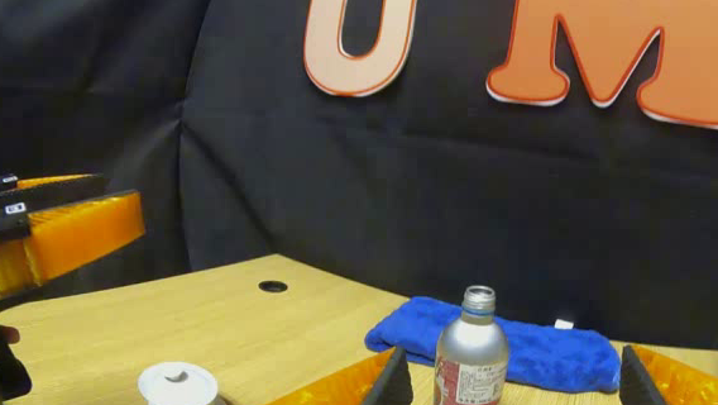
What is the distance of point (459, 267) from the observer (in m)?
0.623

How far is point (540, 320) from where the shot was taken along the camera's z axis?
55.8 centimetres

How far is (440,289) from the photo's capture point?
659 mm

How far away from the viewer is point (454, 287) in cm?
64.0
